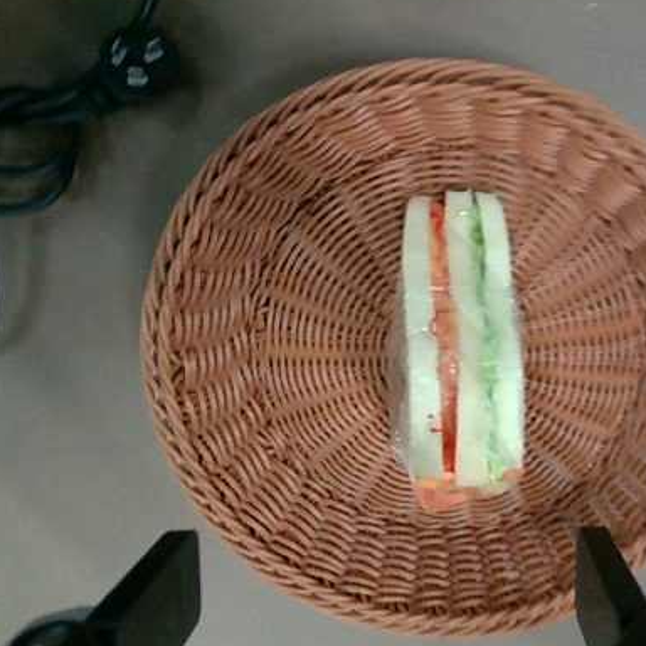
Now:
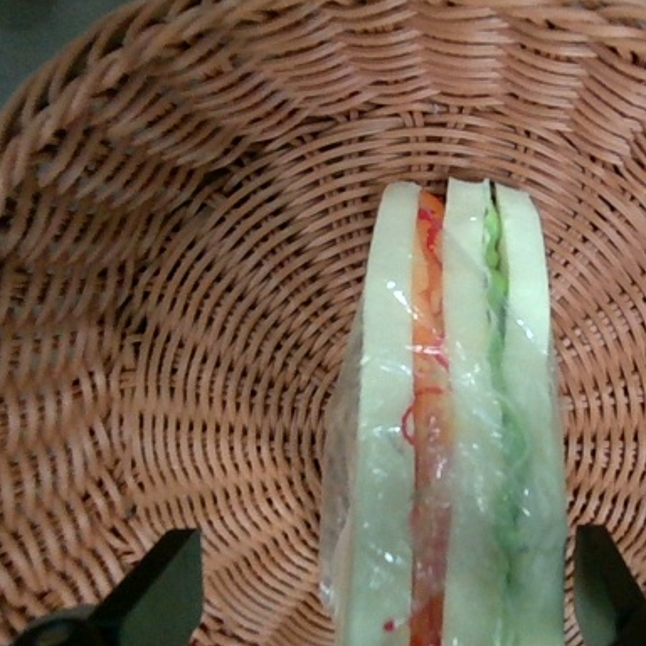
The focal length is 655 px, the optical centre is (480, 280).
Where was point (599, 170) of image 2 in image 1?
[541, 176]
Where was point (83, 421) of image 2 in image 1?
[237, 364]
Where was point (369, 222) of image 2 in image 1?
[401, 222]
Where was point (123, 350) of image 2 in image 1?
[256, 318]
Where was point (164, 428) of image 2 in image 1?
[285, 365]
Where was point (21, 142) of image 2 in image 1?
[206, 197]
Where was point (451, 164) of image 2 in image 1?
[448, 181]
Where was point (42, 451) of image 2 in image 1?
[218, 382]
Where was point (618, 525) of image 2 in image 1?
[580, 403]
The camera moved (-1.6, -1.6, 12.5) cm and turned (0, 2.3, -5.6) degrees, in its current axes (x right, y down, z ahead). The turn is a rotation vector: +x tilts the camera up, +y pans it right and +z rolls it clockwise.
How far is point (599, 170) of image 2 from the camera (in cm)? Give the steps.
Match in image 1: (541, 176)
Lens distortion: small
Without the rotation = (541, 176) rotated by (0, -2.3, 5.6) degrees = (524, 181)
Disparity in x = 524 − 599 = -75 px
Pixels from centre = 524 − 480 = 44 px
Depth = (focal length × move right − pixels from centre × move ahead) ÷ disparity = (655 × (-1.6) − 44 × 12.5) ÷ (-75) = (-1048 − 550) ÷ (-75) = -1598 ÷ (-75) = 21.3 cm
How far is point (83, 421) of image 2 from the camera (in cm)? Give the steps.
Match in image 1: (237, 364)
Lens distortion: small
Without the rotation = (237, 364) rotated by (0, -2.3, 5.6) degrees = (199, 340)
Disparity in x = 199 − 83 = 116 px
Pixels from centre = 199 − 480 = -281 px
Depth = (focal length × move right − pixels from centre × move ahead) ÷ disparity = (655 × (-1.6) − (-281) × 12.5) ÷ 116 = (-1048 − (-3512.5)) ÷ 116 = 2464.5 ÷ 116 = 21.2 cm
